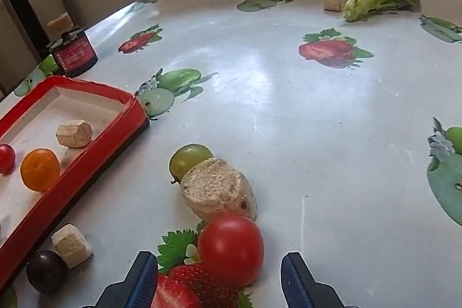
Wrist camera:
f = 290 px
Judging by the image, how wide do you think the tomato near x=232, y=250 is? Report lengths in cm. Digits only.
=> 3.1
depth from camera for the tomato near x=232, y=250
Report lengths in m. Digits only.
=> 0.125
